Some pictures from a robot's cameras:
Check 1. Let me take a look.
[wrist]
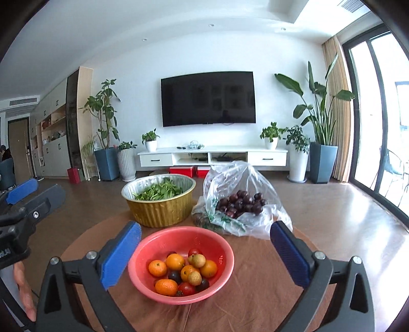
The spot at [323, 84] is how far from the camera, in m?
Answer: 1.77
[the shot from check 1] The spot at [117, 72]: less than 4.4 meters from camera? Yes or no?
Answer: yes
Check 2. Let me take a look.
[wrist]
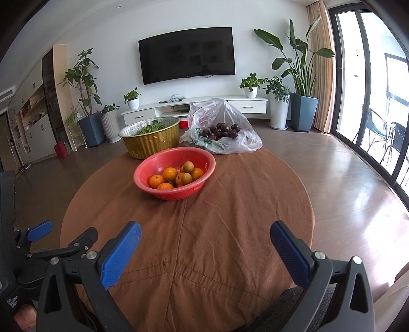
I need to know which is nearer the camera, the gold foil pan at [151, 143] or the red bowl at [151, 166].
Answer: red bowl
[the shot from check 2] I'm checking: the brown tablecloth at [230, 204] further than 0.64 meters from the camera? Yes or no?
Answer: no
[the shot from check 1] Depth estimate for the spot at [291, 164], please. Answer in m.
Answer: 1.86
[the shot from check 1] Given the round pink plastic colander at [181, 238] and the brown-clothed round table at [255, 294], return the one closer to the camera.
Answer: brown-clothed round table
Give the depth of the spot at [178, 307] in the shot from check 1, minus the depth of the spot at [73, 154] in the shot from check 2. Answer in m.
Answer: -1.96
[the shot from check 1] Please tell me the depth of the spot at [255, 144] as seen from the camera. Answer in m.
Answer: 2.16
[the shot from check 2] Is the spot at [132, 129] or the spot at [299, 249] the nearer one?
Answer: spot at [299, 249]
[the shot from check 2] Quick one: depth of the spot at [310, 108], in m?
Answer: 1.71
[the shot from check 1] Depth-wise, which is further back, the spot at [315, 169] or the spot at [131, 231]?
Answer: spot at [315, 169]
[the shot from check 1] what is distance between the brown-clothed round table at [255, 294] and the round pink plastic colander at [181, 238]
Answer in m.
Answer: 0.20
